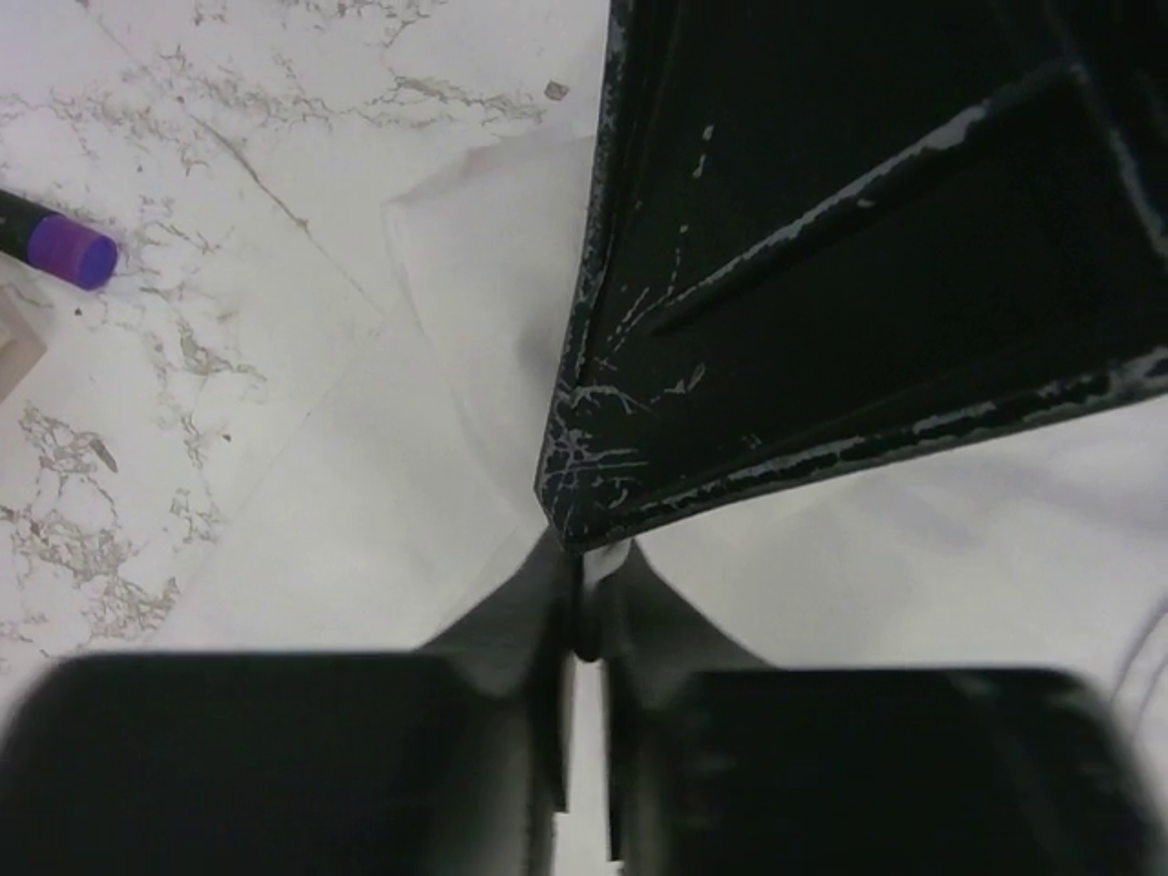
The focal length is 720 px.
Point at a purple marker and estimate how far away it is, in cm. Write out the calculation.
Pixel: (39, 236)
Opposite edges: (39, 269), (63, 217)
Size in pixels = √((63 - 39)² + (269 - 217)²) = 57 px
Physical size ≈ 2.5 cm
Depth = focal length × physical size / size in pixels = 720 × 2.5 / 57 = 31.6 cm
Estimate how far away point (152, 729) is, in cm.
3.2
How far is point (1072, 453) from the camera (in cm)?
22.5
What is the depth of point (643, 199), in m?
0.082
